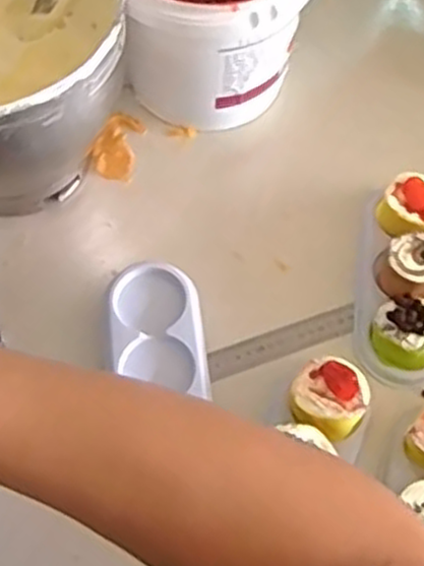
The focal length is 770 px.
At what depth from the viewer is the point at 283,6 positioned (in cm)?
67.7

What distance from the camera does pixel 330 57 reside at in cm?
86.4

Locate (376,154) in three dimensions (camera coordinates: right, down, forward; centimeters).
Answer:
(17.7, -13.8, 81.8)

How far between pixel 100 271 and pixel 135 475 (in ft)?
1.522

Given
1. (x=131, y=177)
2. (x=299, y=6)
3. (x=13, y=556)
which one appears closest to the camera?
(x=13, y=556)

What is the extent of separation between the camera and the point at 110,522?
0.964 ft

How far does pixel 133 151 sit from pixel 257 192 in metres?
0.139

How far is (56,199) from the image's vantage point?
0.776 m

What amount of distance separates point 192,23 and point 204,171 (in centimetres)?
17.9

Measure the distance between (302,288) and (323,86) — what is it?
25.8cm

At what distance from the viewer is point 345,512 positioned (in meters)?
0.299

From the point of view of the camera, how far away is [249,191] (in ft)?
2.614

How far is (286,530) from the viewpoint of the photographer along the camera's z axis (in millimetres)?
291

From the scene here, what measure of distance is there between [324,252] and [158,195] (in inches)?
7.05

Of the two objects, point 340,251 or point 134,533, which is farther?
point 340,251

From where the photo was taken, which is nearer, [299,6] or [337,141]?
[299,6]

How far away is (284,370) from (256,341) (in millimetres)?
36

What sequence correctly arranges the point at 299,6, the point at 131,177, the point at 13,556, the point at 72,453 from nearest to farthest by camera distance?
the point at 72,453 < the point at 13,556 < the point at 299,6 < the point at 131,177

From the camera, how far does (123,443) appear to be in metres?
0.295

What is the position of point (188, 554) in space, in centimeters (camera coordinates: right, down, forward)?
(-0.9, 10.0, 29.3)

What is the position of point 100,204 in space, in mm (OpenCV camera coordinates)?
(-114, -81, 780)

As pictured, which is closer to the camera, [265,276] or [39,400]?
[39,400]

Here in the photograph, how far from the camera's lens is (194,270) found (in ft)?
2.448
